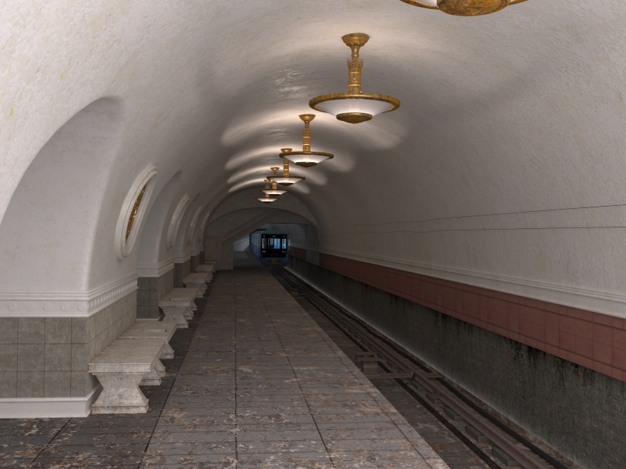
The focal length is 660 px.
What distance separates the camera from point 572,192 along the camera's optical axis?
7.69m

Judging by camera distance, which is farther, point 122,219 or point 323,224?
point 323,224

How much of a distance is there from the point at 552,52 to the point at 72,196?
4.71m

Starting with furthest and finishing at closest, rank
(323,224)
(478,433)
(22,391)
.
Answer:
(323,224), (478,433), (22,391)

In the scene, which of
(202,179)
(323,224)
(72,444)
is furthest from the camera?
(323,224)

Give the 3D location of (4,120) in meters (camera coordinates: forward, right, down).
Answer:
(3.34, -1.57, -0.58)

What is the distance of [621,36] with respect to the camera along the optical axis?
17.3ft

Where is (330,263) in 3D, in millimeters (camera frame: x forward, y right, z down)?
(28509, 771, 1252)

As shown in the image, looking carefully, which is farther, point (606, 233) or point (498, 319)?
point (498, 319)

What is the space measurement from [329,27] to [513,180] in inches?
144

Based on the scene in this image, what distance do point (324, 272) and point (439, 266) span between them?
17835 mm

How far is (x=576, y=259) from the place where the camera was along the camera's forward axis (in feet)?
26.3

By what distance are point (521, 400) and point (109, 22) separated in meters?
8.21

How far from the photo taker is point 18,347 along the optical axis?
6.39m

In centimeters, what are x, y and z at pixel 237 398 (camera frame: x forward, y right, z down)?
(726, -83, 180)

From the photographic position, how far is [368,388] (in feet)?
25.8

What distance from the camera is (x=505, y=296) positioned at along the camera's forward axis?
10173mm

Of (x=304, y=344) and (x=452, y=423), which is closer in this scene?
(x=452, y=423)

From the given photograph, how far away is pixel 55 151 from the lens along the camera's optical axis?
5.95 metres

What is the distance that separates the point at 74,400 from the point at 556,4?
18.5 ft

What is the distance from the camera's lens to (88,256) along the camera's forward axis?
255 inches

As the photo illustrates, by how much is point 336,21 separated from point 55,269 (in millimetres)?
3731

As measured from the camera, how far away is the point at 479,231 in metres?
11.0
